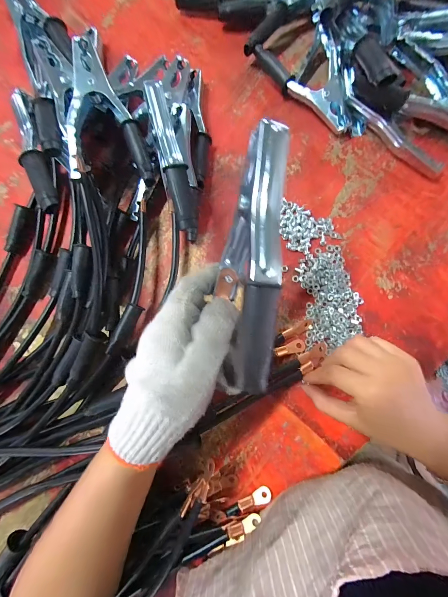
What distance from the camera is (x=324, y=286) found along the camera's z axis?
12.01 inches

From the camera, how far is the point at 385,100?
0.968 ft

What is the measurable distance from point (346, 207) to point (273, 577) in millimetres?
349

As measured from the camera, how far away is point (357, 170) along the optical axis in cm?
32.2

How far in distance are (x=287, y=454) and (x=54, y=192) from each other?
373 millimetres

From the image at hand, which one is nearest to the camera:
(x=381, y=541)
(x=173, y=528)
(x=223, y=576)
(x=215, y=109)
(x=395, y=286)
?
(x=381, y=541)

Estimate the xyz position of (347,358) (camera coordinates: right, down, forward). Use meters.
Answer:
(0.118, 0.057, 0.250)

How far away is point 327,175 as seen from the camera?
0.324 meters

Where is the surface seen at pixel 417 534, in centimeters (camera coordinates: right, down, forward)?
(10.7, 13.0, 14.4)

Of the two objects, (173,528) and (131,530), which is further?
(173,528)

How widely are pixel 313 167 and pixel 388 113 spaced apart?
9.6cm

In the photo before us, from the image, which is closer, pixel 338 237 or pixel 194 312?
pixel 194 312

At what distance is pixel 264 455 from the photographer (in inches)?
12.00

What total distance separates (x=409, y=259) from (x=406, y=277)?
0.069ft

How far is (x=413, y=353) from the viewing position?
0.302 metres

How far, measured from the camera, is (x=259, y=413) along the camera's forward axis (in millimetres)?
302

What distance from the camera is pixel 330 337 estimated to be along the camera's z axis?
0.991 ft

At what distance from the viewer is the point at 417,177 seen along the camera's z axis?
31.7 centimetres

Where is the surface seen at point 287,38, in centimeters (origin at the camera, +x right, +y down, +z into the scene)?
(8.4, -34.5, 34.8)

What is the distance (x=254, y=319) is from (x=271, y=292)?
0.055 ft

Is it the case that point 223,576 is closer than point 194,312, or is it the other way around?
point 194,312

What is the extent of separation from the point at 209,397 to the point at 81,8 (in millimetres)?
549

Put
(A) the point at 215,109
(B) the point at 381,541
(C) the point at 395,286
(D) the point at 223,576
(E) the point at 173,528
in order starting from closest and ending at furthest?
1. (B) the point at 381,541
2. (D) the point at 223,576
3. (E) the point at 173,528
4. (C) the point at 395,286
5. (A) the point at 215,109
